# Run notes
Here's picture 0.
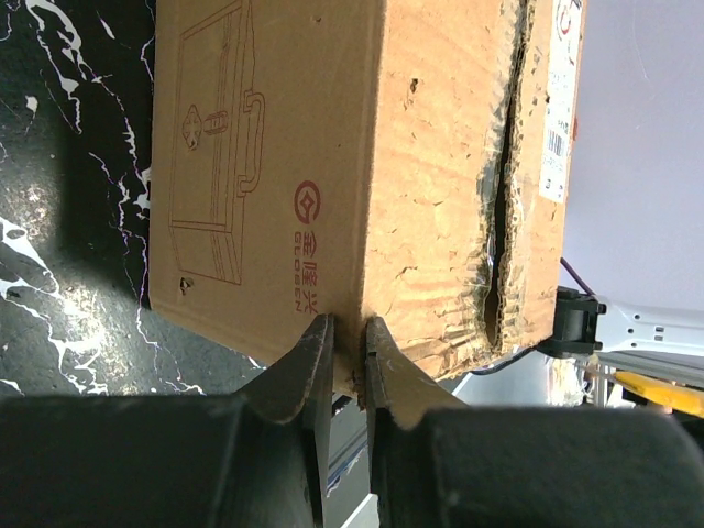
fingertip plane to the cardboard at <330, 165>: 3.8 cm
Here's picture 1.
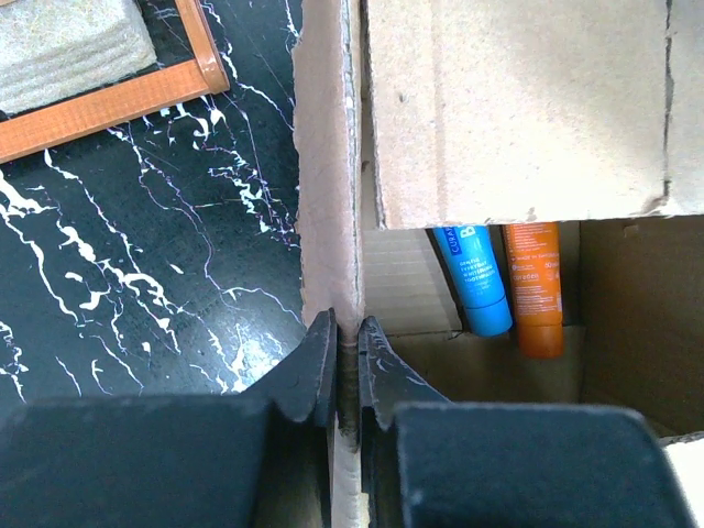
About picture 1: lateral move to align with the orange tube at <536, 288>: Right 12.3 cm
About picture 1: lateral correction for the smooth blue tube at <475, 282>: Right 8.3 cm
